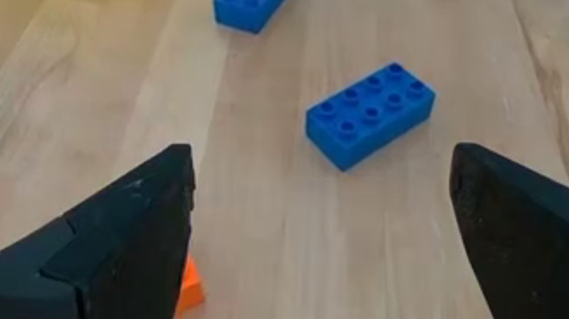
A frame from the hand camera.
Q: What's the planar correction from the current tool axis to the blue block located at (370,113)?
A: It's 41 millimeters to the right and 59 millimeters down in the gripper's frame.
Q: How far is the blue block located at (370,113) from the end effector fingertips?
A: I'd put it at 186 millimeters.
